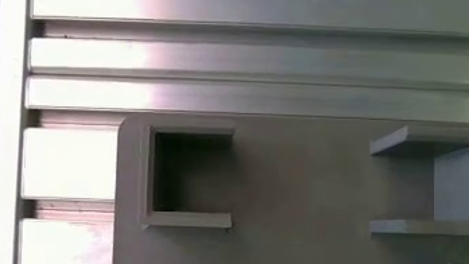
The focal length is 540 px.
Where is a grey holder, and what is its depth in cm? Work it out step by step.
Pixel: (461, 154)
Edge pixels: (433, 234), (434, 129)
Size in the image = √((434 − 433)² + (234 − 129)²) = 105 px
True size ≈ 3.7 cm
Distance from the camera = focal length × true size ÷ size in the image = 540 × 3.7 ÷ 105 = 19.0 cm
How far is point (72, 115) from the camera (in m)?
0.238
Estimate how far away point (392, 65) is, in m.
0.236
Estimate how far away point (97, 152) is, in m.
0.235
